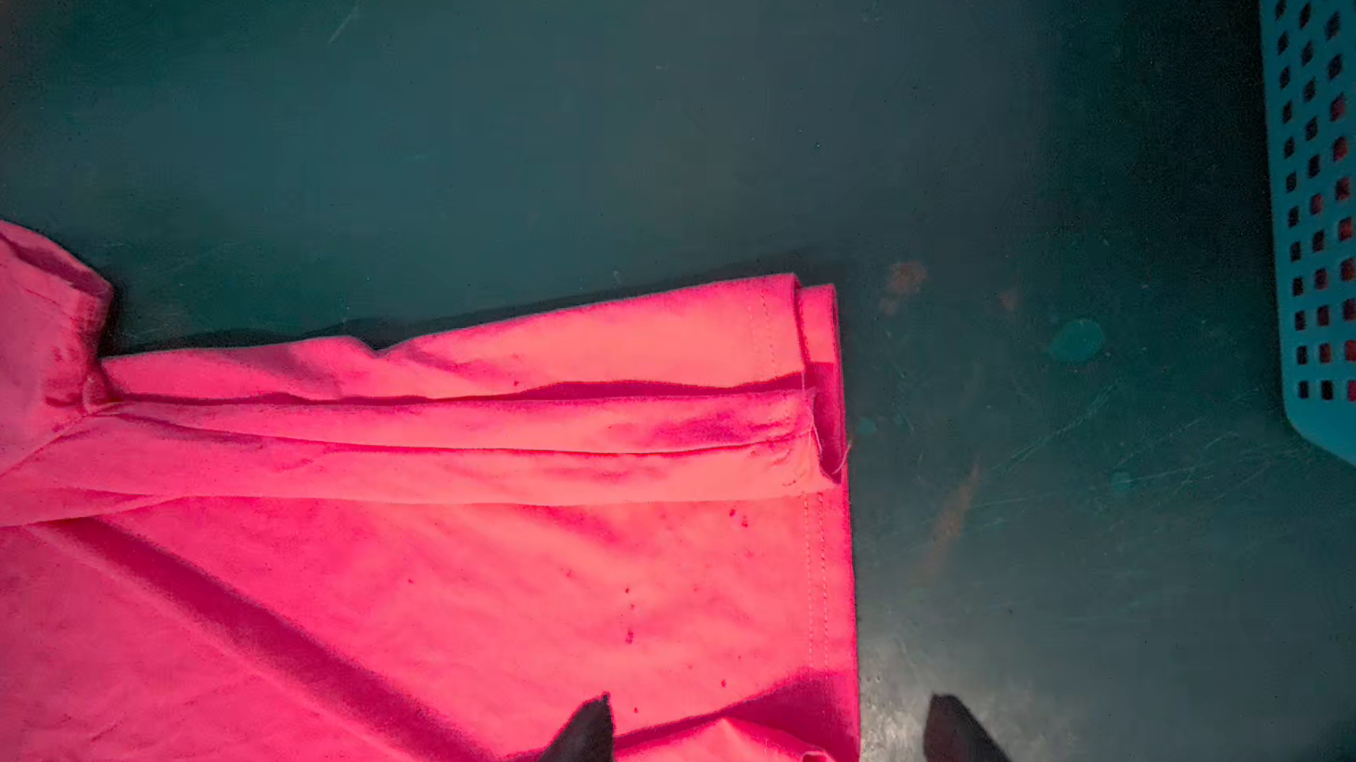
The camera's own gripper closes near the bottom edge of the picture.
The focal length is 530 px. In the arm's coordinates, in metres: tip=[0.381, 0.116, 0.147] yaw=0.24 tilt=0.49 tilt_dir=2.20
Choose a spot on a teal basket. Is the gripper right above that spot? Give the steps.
Teal basket: at (1354, 231)
Spot straight below the gripper: (812, 563)
Error right in the image ≈ 0.153 m
Error up in the image ≈ 0.103 m
Image right, in the arm's axes = (cos(yaw), sin(yaw)) = (cos(0.24), sin(0.24)) = (0.971, 0.238)
Image up, in the arm's axes = (-sin(yaw), cos(yaw)) = (-0.238, 0.971)
Move = error right × image right + error up × image up = 0.153 × (0.971, 0.238) + 0.103 × (-0.238, 0.971) = (0.124, 0.136) m
Target = tip + move = (0.381, 0.116) + (0.124, 0.136) = (0.505, 0.252) m
Length of the move = √(0.124² + 0.136²) = 0.184 m
Lined up (within 0.02 m)? 0.184 ≥ 0.02, so no
